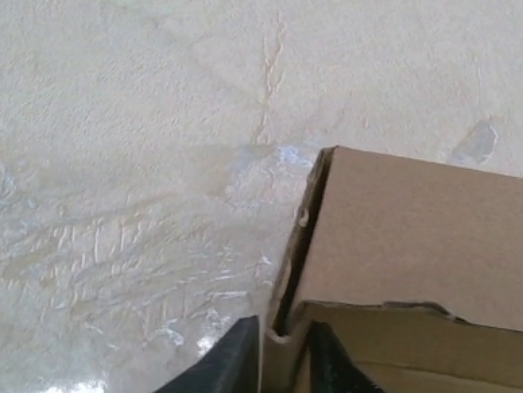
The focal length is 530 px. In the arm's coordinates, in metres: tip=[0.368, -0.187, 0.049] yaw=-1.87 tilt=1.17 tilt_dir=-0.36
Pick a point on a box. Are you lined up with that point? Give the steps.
Box: at (518, 309)
Spot straight below the gripper: (284, 334)
Error right in the picture ≈ 0.046 m
Error up in the picture ≈ -0.002 m
Picture right, in the arm's axes = (cos(yaw), sin(yaw)) = (cos(-1.87), sin(-1.87)) = (-0.295, -0.956)
Picture up, in the arm's axes = (-sin(yaw), cos(yaw)) = (0.956, -0.295)
Move = error right * picture right + error up * picture up = 0.046 * (-0.295, -0.956) + (-0.002) * (0.956, -0.295) = (-0.015, -0.043) m
Target = tip + move = (0.368, -0.187) + (-0.015, -0.043) = (0.353, -0.230) m
Distance to move = sqrt((-0.015)^2 + (-0.043)^2) = 0.046 m
Lined up (within 0.02 m)? 0.046 >= 0.02, so no
